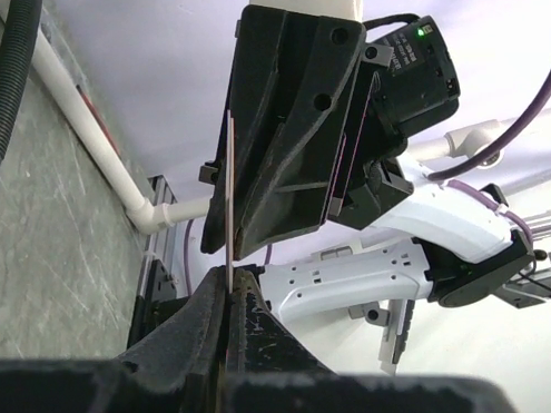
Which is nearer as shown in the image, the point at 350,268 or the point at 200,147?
the point at 350,268

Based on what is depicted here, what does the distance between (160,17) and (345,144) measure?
0.495 meters

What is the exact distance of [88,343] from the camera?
0.446m

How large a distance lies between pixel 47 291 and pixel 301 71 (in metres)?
0.306

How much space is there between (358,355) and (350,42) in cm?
127.5

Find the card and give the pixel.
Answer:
(228, 194)

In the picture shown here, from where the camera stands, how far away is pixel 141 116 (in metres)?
0.739

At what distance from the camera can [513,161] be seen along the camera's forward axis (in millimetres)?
950

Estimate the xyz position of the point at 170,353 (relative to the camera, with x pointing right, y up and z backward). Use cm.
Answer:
(-1.8, -2.5, -8.0)

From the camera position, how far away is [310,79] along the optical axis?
21.8 cm

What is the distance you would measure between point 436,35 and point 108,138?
1.300 feet

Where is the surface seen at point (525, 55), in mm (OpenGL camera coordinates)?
(389, 235, -768)

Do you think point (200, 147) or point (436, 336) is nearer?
point (200, 147)

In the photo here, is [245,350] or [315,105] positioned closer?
[245,350]

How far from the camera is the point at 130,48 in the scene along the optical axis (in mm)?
675

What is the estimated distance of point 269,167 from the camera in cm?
19.9

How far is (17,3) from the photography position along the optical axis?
1.312 ft

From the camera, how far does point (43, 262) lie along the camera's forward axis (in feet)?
1.341
